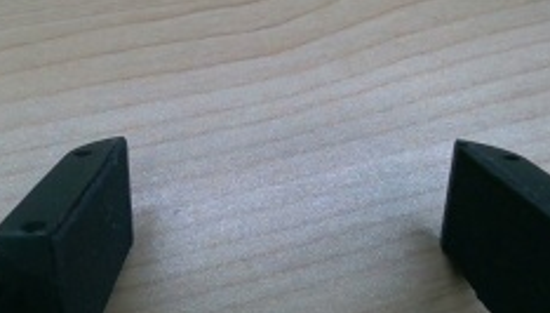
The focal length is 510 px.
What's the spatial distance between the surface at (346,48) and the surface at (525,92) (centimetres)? It comes to 4.7 cm.
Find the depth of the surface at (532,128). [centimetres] Somewhere near 13.1 cm.
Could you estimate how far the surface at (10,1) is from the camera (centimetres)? About 13.8 cm from the camera.
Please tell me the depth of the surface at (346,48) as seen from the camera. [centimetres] It's about 13.8 cm away.
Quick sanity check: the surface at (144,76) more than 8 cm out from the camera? Yes.
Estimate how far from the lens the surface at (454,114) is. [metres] The surface at (454,114) sits about 0.131 m away.
